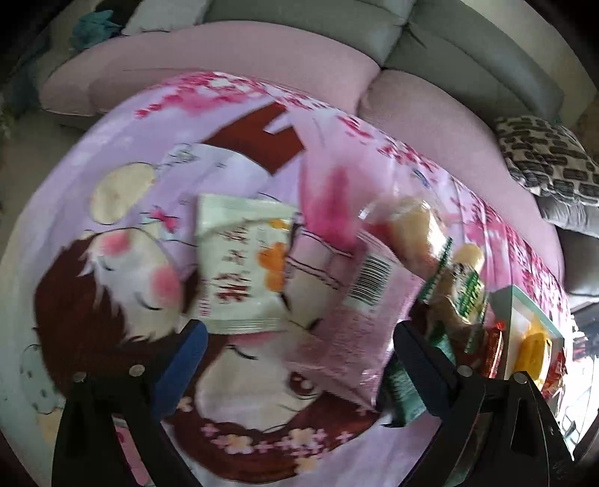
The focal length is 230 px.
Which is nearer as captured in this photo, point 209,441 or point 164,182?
point 209,441

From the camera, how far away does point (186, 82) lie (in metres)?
0.22

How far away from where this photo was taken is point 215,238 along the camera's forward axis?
0.13m

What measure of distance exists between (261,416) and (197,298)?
83mm

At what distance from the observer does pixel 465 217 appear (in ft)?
0.76

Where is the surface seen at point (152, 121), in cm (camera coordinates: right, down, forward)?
(-15.6, -14.6, 17.6)

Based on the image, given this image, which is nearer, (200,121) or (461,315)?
(461,315)

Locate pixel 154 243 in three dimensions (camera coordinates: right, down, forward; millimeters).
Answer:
(-98, -10, 135)

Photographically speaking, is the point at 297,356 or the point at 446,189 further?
the point at 446,189

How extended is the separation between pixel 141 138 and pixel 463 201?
1.268ft

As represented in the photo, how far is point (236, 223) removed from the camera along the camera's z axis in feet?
0.46

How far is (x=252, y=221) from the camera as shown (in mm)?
144

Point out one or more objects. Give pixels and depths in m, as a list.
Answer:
- pink snack packet (352,318): 0.123 m
- cartoon tablecloth (112,300): 0.115 m

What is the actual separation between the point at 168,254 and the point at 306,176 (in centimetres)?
12.3

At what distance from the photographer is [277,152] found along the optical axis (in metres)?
0.19

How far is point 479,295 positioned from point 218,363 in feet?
0.66

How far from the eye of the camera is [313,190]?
0.18m

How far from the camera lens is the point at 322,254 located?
16.4 centimetres
